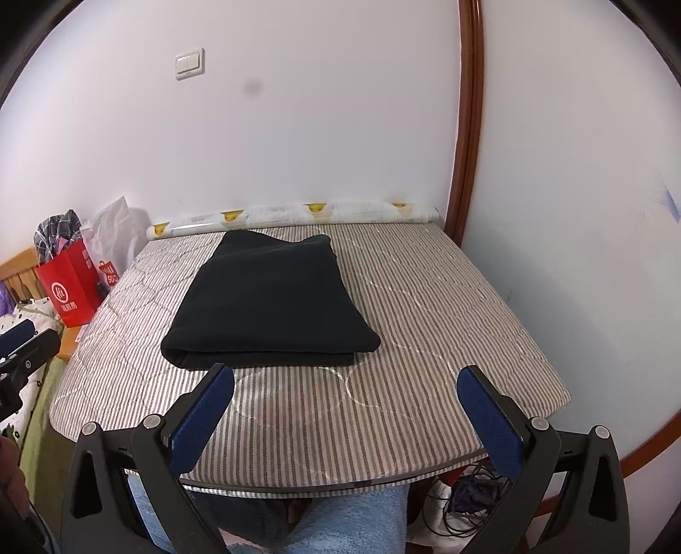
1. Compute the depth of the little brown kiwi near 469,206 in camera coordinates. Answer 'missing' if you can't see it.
missing
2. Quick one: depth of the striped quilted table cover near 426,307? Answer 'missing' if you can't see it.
Estimated at 47.3 centimetres.
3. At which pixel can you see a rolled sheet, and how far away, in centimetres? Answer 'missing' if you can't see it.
298,215, 73.0 centimetres
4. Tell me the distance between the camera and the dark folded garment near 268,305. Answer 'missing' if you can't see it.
Around 37.8 centimetres.
